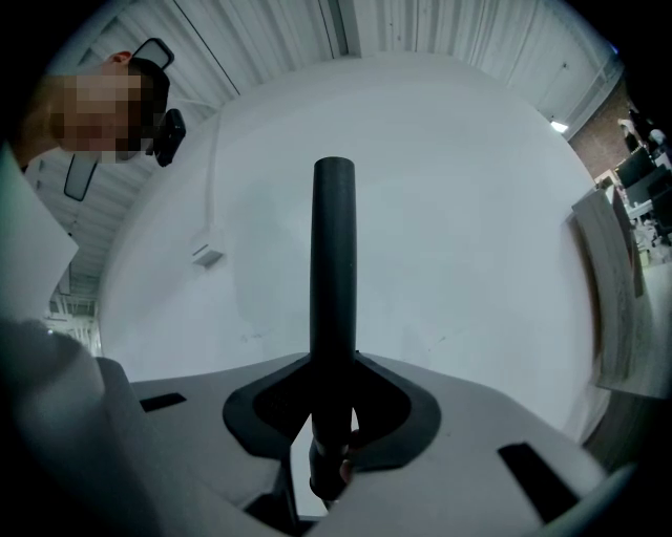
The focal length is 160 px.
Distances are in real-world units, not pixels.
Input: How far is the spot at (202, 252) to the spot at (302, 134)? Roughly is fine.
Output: 45 centimetres
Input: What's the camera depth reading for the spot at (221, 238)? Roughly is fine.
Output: 36 centimetres
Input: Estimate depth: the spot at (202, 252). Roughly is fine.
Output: 33 centimetres
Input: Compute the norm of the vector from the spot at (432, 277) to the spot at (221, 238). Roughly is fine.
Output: 51 centimetres
